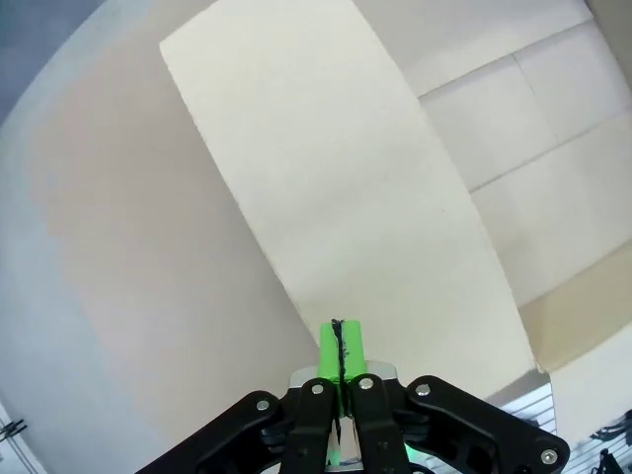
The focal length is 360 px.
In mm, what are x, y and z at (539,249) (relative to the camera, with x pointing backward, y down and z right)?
(-294, 8, 215)

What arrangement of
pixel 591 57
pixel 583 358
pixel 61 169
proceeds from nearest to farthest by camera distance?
pixel 583 358 → pixel 591 57 → pixel 61 169

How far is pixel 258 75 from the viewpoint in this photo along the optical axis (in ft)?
0.691

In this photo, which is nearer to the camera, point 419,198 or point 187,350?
point 419,198

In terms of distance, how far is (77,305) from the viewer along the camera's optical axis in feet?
1.410

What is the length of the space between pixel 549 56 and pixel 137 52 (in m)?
0.442

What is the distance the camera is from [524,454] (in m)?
0.066

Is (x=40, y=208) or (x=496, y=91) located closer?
(x=496, y=91)

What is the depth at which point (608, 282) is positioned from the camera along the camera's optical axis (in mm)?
244

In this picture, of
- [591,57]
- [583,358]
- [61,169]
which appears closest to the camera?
[583,358]

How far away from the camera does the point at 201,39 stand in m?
0.210

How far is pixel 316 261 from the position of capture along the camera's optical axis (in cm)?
22.1

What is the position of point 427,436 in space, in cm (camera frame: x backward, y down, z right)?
(-9.5, 6.0, 3.5)

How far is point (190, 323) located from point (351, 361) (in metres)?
0.314

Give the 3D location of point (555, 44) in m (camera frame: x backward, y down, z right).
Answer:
(-0.252, -0.191, 0.236)

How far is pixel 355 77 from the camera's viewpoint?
0.206 metres

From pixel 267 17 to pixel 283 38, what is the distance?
21mm

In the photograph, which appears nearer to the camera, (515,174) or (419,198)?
(419,198)

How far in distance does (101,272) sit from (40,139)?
0.223 metres

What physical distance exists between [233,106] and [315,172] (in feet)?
0.225

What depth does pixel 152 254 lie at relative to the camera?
38.2cm

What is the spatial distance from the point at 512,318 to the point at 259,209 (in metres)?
0.185

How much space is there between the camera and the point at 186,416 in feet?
1.385
